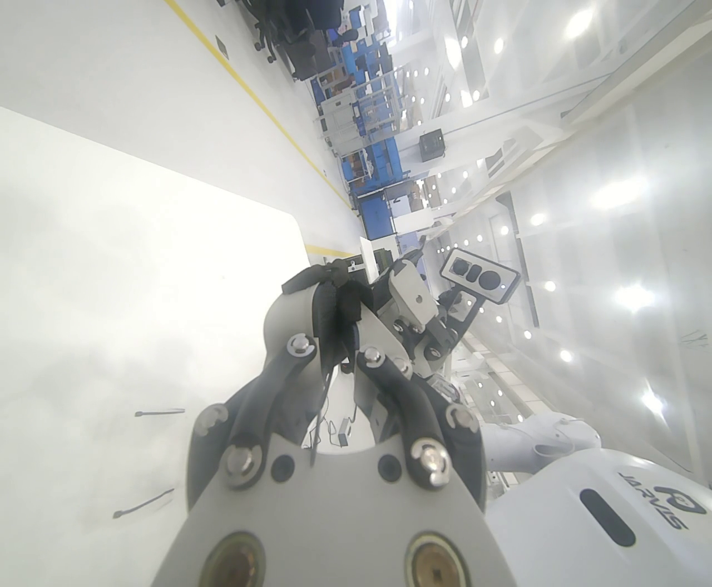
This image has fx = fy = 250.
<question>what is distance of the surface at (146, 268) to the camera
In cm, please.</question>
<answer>32.4</answer>
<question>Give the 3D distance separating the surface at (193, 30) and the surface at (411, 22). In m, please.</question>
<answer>5.020</answer>
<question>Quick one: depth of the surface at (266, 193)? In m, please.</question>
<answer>2.128</answer>
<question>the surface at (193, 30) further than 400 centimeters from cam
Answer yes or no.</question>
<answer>no</answer>
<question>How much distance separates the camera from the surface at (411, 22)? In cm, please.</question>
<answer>463.9</answer>
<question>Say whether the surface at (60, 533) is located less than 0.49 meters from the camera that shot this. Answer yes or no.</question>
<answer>yes</answer>
